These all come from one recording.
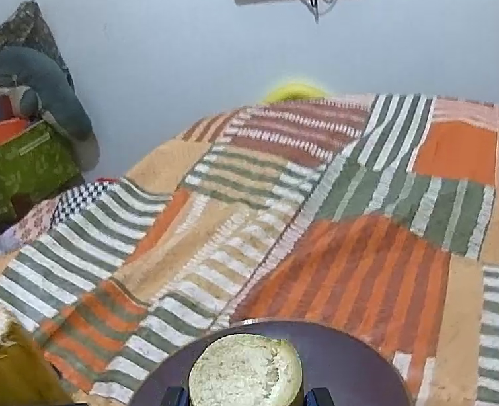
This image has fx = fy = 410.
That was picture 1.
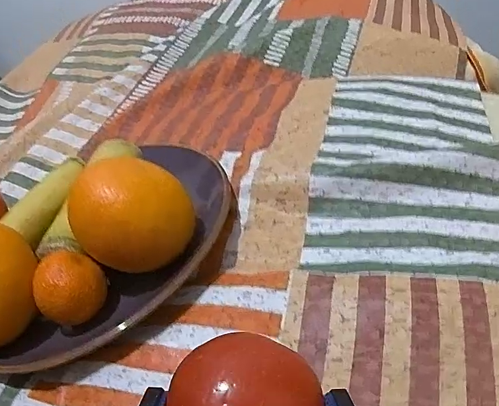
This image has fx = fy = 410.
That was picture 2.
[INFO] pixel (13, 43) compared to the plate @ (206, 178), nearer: The plate @ (206, 178)
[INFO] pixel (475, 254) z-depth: 0.186 m
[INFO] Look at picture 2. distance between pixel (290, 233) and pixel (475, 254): 0.101 m
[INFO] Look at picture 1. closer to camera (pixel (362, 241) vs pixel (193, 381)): Pixel (193, 381)
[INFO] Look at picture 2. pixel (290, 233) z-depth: 0.225 m
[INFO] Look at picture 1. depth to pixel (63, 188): 1.671 m
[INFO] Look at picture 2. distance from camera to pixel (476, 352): 0.141 m
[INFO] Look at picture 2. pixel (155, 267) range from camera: 0.187 m
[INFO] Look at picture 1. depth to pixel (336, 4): 1.193 m
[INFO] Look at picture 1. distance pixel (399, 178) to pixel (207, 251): 0.255 m
